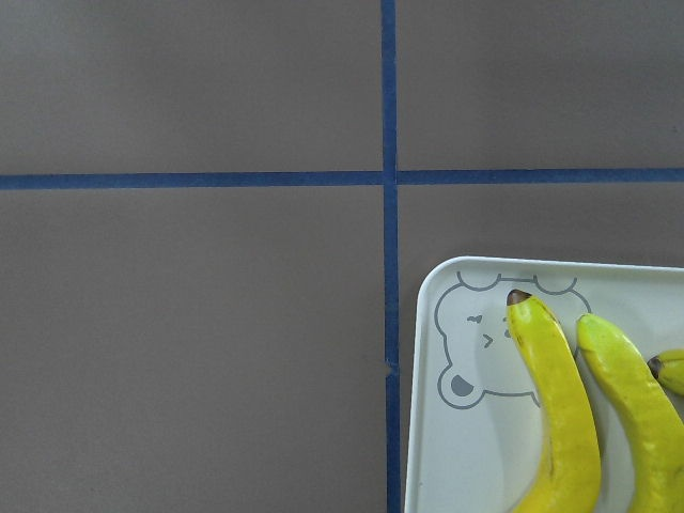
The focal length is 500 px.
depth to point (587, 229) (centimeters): 35.7
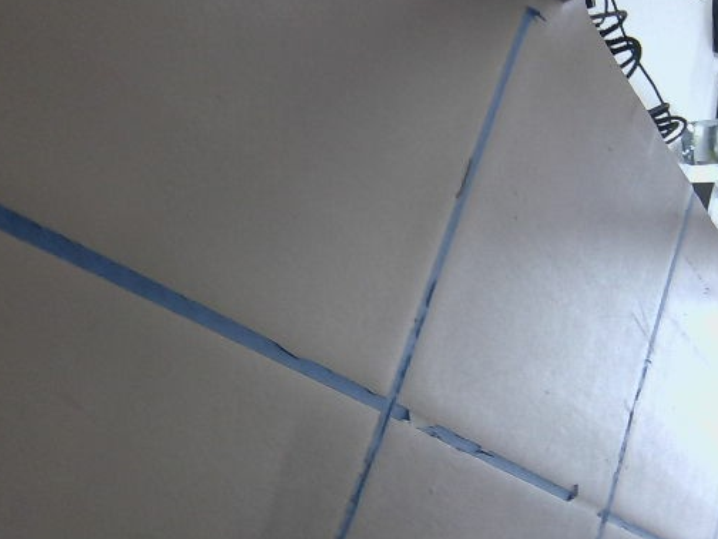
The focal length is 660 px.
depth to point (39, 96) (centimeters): 28.0
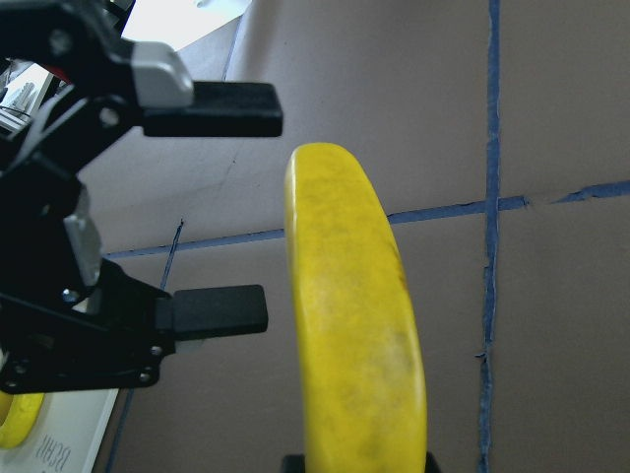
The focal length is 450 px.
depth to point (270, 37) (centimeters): 64.4
